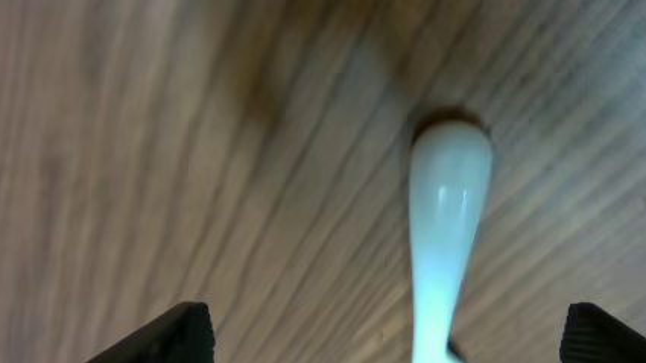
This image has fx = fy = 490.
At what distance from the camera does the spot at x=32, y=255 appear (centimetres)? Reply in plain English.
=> 18.5 cm from the camera.
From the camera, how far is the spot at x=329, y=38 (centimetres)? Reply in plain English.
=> Roughly 12.1 cm.
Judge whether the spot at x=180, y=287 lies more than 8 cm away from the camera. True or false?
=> True
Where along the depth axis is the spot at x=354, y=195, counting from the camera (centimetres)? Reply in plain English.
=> Somewhere near 14.9 cm.
